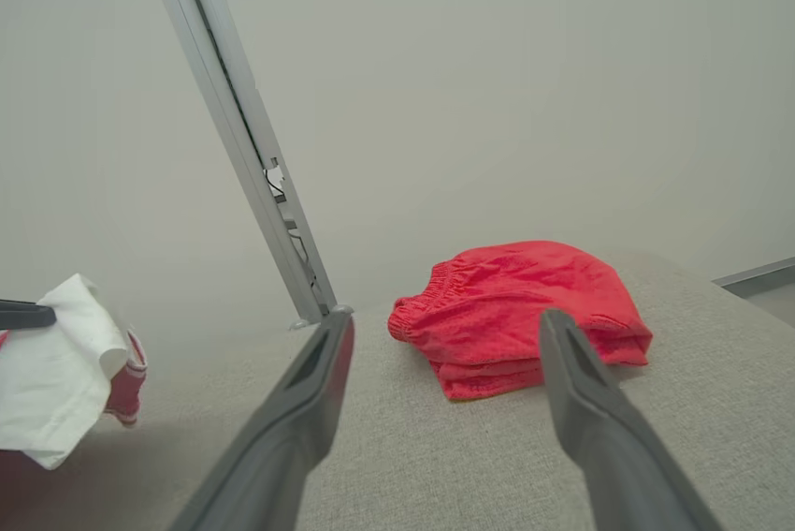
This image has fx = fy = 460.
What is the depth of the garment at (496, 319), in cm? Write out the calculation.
Physical span: about 15.8 cm
Edge pixels: (398, 339), (627, 293)
Span in pixels = sqrt((627 - 398)^2 + (339 - 293)^2) = 234 px
Distance = focal length * physical span / span in pixels = 460 * 15.8 / 234 = 31.1 cm
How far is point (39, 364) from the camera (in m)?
0.232
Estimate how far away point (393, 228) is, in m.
0.764
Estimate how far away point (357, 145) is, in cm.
70.6
